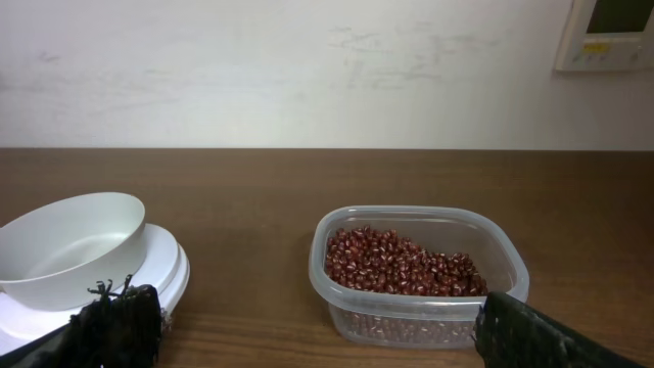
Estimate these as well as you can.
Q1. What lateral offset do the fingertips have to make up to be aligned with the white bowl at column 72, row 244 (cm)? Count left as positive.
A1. +24.9

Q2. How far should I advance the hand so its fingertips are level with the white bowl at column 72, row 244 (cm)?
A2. 19.5

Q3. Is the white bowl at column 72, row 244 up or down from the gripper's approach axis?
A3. down

